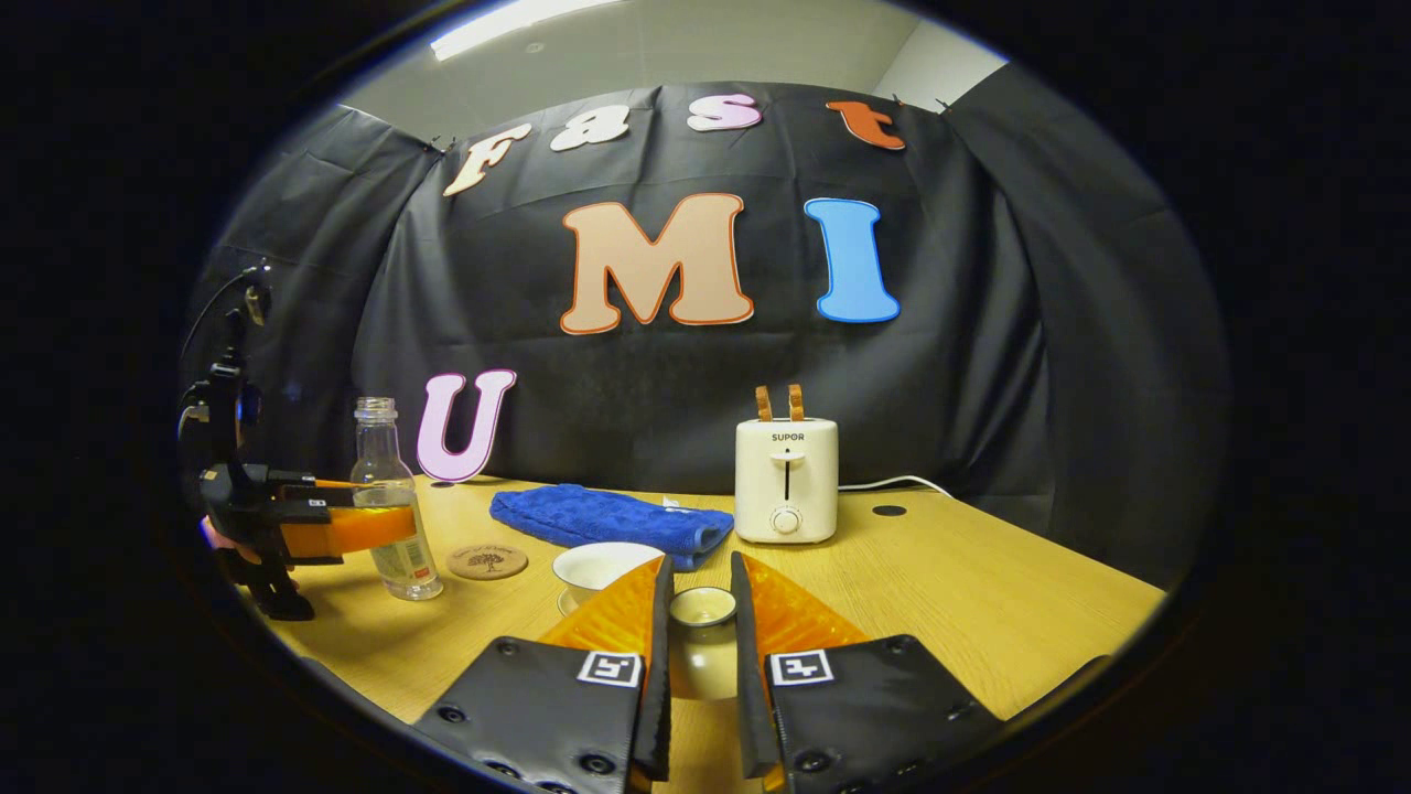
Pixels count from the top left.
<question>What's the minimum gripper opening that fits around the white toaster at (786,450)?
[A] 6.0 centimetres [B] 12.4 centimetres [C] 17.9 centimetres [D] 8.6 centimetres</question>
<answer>[B]</answer>
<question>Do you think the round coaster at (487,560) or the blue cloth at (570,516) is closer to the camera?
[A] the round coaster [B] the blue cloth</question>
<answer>[A]</answer>
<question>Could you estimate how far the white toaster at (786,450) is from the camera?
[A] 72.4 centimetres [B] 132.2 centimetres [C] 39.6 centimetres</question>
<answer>[C]</answer>
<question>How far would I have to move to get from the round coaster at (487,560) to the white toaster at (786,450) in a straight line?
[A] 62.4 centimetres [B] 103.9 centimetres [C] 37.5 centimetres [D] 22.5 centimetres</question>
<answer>[C]</answer>
